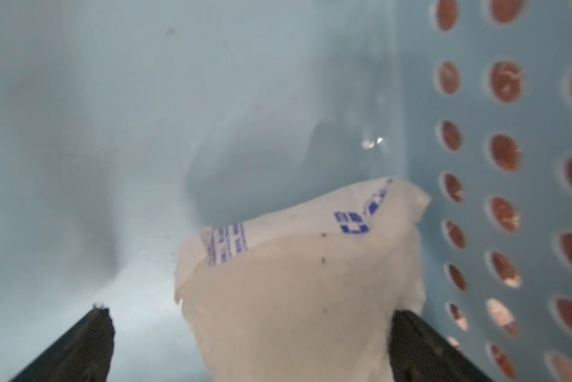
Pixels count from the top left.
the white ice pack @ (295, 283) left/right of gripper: right
